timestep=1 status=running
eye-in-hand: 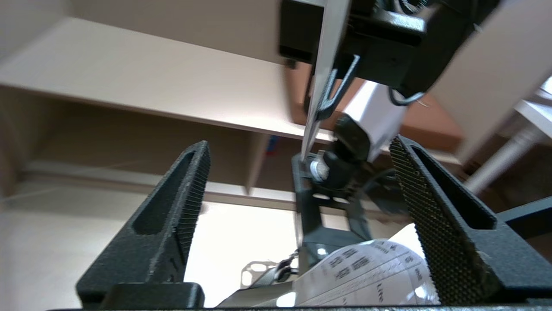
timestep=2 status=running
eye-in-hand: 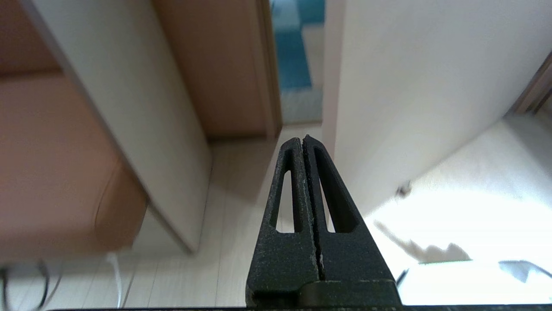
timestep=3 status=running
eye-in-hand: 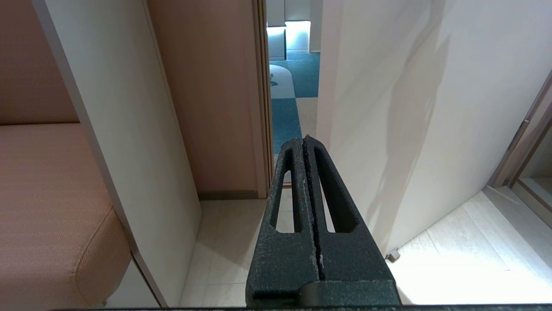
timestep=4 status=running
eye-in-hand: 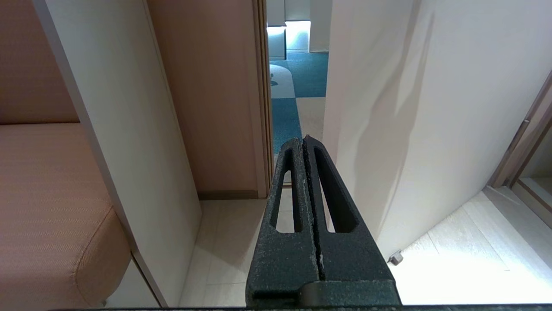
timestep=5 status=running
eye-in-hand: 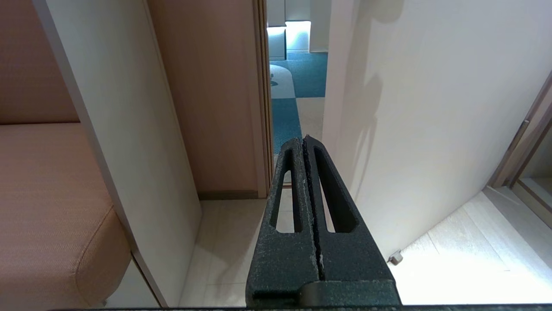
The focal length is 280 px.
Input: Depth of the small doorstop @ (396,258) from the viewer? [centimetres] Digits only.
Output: 94.8
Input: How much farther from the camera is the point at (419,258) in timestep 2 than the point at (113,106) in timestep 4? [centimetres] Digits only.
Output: 24.5
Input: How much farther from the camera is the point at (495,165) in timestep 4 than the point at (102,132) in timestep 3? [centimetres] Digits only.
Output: 53.3
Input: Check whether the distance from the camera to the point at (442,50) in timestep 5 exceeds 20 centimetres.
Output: yes
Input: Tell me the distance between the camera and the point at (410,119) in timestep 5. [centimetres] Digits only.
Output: 59.5
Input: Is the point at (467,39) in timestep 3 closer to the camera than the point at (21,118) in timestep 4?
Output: yes
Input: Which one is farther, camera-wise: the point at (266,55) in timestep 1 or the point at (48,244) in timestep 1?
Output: point at (266,55) in timestep 1
